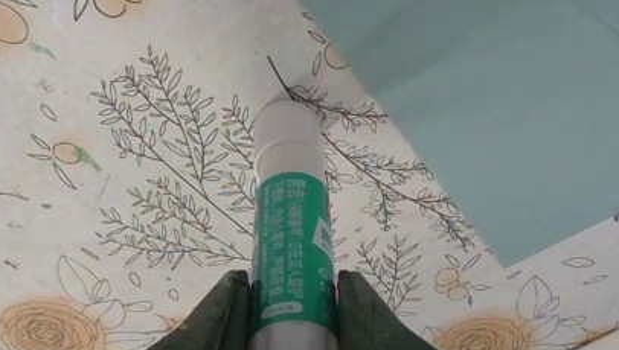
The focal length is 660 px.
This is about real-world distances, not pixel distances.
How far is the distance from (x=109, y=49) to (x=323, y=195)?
72 millimetres

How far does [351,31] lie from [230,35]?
3.3 centimetres

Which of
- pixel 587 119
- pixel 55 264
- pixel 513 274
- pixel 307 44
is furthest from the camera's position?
pixel 513 274

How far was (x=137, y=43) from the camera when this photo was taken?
18.1 centimetres

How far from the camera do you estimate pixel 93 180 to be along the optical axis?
0.207m

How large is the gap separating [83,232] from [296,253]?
0.335 ft

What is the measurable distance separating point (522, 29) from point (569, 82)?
25mm

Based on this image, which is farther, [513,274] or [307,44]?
[513,274]

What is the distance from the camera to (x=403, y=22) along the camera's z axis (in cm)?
18.3

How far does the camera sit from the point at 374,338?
0.324 ft

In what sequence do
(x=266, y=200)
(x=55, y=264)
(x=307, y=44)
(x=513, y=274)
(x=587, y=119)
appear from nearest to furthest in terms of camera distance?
(x=266, y=200), (x=307, y=44), (x=587, y=119), (x=55, y=264), (x=513, y=274)

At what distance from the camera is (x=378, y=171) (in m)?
0.214

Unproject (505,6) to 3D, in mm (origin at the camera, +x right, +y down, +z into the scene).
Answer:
(53, -46, 182)

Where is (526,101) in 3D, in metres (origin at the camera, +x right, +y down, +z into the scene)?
(0.065, -0.022, 0.201)

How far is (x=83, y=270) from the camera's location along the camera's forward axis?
9.04 inches

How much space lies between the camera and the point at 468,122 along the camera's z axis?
20.4cm

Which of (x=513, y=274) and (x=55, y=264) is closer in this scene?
(x=55, y=264)

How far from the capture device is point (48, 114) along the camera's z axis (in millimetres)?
192

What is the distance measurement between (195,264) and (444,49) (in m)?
0.112

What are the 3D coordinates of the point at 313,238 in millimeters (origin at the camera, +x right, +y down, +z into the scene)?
(1, 15, 153)

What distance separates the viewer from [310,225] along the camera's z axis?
0.511 ft

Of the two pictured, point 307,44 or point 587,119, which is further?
point 587,119

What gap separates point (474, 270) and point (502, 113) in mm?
68
